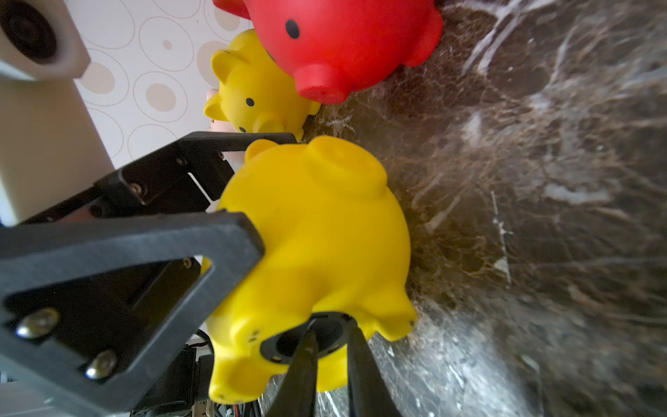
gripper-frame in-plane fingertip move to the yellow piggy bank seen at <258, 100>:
Left 7.2 centimeters and up 7.3 centimeters.
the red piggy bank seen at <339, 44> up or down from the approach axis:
Up.
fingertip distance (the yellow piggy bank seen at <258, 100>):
20.4 centimeters.
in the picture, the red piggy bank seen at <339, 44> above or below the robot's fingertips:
Above.
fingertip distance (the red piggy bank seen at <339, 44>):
12.3 centimeters.
